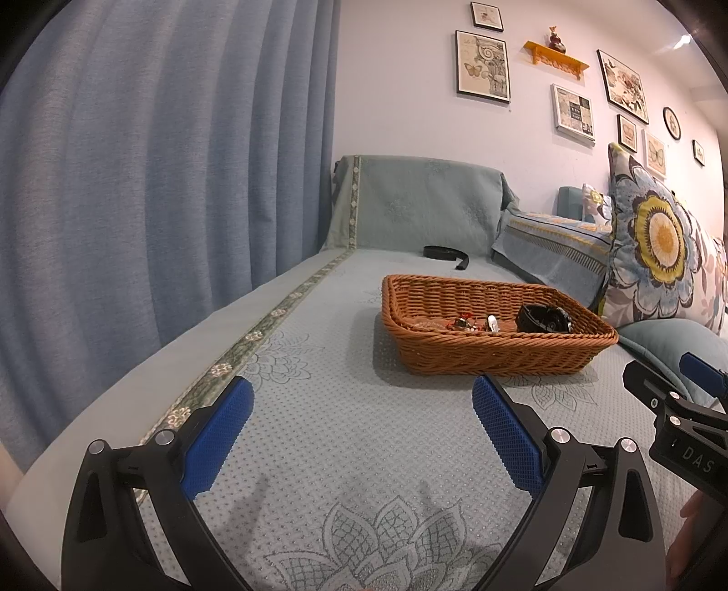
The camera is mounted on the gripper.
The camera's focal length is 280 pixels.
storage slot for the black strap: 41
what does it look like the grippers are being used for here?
it looks like they're being used to tidy small items into or out of a basket on a sofa.
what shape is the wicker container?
it's roughly rectangular with rounded corners and sloping sides.
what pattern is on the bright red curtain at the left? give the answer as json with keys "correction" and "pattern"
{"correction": "the curtain is blue, not bright red", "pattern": "plain, no printed pattern"}
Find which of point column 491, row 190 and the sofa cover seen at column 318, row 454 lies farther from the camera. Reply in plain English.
Probably point column 491, row 190.
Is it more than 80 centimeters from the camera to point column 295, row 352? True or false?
False.
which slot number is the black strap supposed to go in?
slot 41
